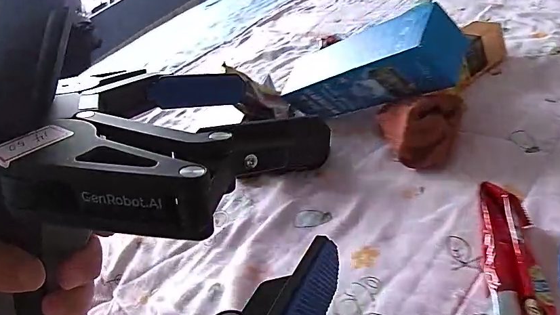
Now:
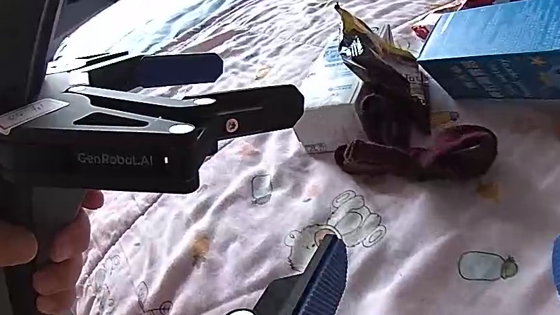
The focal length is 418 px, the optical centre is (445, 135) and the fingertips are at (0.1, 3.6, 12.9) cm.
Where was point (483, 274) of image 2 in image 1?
[308, 223]
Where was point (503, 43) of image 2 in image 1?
[325, 72]
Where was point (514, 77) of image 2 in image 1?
[337, 95]
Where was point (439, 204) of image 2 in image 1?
[287, 186]
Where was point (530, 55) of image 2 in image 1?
[338, 76]
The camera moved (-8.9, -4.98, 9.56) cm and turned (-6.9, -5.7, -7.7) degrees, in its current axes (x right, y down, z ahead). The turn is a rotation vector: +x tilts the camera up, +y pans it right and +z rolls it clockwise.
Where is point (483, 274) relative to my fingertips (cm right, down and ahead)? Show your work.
Match in image 1: (308, 223)
Lens distortion: too large to triangulate
Depth ≈ 18.7 cm
Right of the camera ≈ 1.8 cm
Down from the camera ≈ 6.5 cm
From the fingertips = (right, down, depth) − fingertips = (1.8, 6.5, 18.7) − (0.1, 3.6, 12.9) = (1.7, 2.9, 5.8) cm
Between the fingers? no
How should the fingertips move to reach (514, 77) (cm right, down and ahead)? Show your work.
Match in image 1: (337, 95)
Lens distortion: small
Without the rotation = (337, 95) rotated by (6.9, 5.7, 7.7) degrees = (388, 33)
Shift in x = 388 − 514 = -126 px
Pixels from centre = 388 − 445 = -57 px
Depth = (focal length × move right − pixels from centre × move ahead) / shift = (418 × (-8.9) − (-57) × 9.56) / (-126) = (-3720.2 − (-544.92)) / (-126) = -3175.28 / (-126) = 25.2 cm
Right of the camera = (x − centre x) × depth / focal length = (514 − 445) × 25.2 / 418 = 4.2 cm
Down from the camera = (y − centre y) × depth / focal length = (77 − 135) × 25.2 / 418 = -3.5 cm
From the fingertips = (right, down, depth) − fingertips = (4.2, -3.5, 25.2) − (0.1, 3.6, 12.9) = (4.1, -7.1, 12.3) cm
Between the fingers? no
